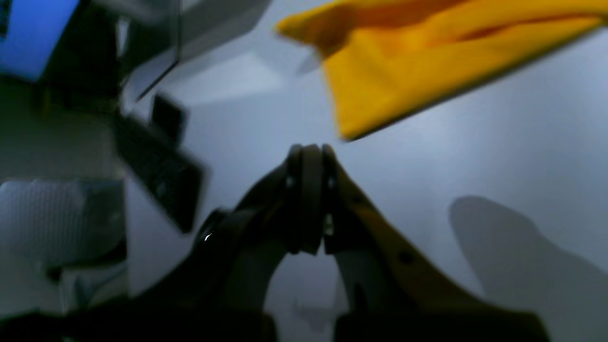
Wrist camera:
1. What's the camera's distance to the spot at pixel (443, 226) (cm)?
20.1 centimetres
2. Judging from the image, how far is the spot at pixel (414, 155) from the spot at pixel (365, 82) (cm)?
8.2 centimetres
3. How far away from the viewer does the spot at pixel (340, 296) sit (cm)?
26.9 centimetres
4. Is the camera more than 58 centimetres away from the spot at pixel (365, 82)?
no
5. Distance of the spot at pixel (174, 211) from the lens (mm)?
459 millimetres
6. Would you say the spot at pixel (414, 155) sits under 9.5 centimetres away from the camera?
no
